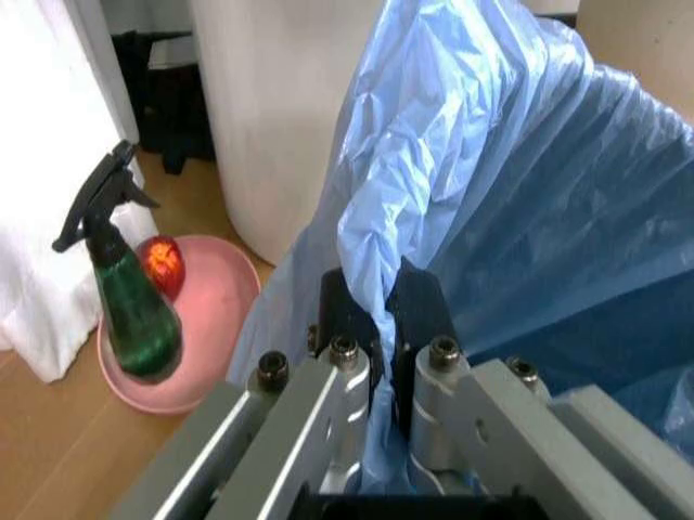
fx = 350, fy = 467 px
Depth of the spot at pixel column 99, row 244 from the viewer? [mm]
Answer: Approximately 334 mm.
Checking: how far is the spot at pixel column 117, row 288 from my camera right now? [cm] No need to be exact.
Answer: Approximately 37 cm.
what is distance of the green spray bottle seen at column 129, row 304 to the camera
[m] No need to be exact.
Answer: Approximately 0.38 m.
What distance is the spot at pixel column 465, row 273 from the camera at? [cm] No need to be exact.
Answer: Approximately 22 cm.
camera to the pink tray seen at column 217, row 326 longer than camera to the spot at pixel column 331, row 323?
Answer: Yes.
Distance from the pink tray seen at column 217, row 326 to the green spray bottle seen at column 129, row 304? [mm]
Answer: Approximately 132 mm.
